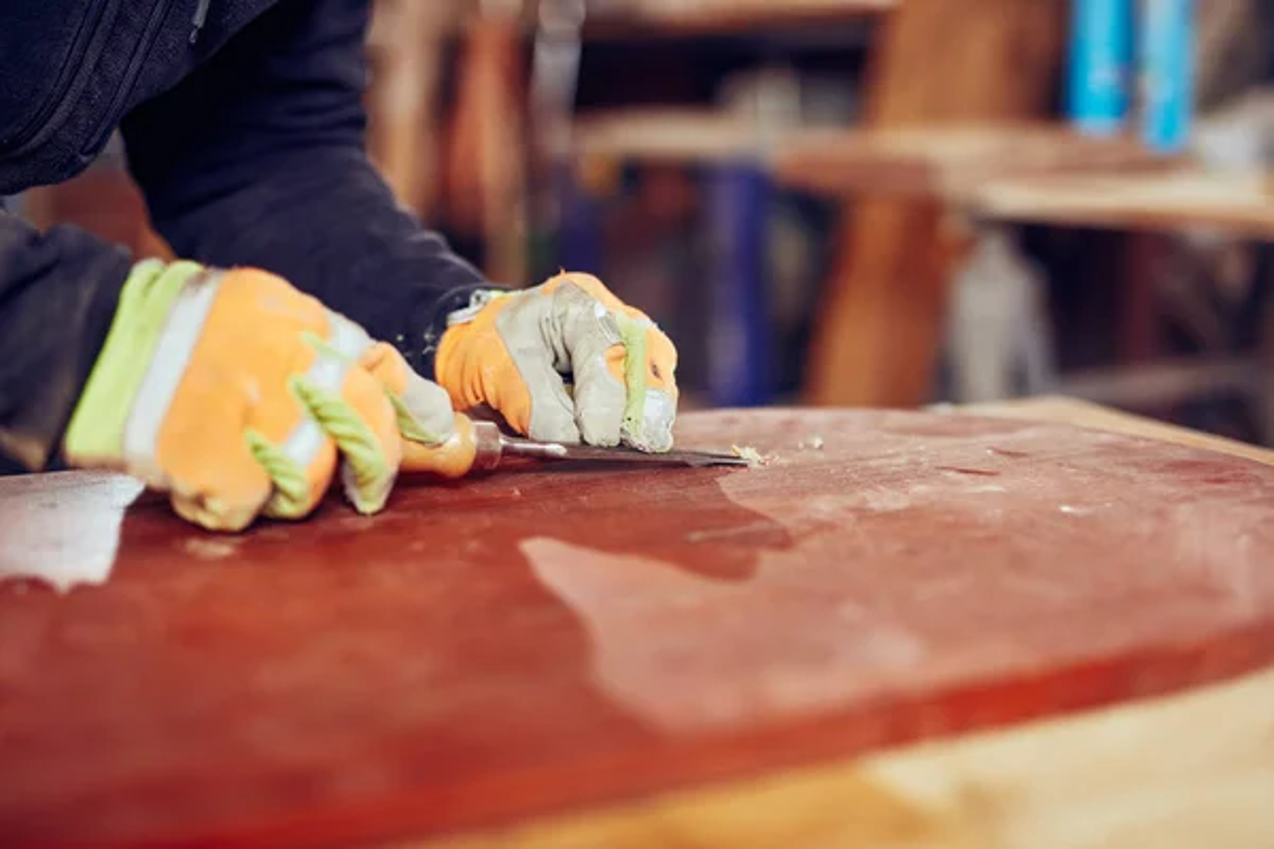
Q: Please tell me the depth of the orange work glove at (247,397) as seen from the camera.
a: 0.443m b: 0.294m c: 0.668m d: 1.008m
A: d
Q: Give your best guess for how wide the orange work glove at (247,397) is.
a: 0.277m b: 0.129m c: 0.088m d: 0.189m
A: b
